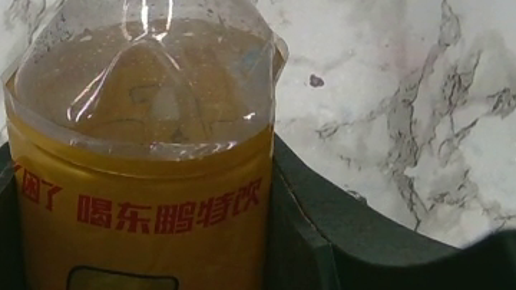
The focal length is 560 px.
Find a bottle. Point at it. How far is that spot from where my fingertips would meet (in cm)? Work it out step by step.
Where the fingertips would meet: at (151, 135), depth: about 14.9 cm
Bottle: at (144, 187), depth: about 8.9 cm
Ahead = object depth - fingertip depth = 8.9 - 14.9 = -6.0 cm
Right of the fingertips: about 0.2 cm
Down from the fingertips: about 0.1 cm
Distance = sqrt(ahead^2 + right^2 + down^2) = sqrt((-6.0)^2 + 0.2^2 + 0.1^2) = 6.0 cm
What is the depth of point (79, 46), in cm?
9.9
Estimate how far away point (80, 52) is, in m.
0.098
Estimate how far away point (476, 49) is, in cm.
33.4
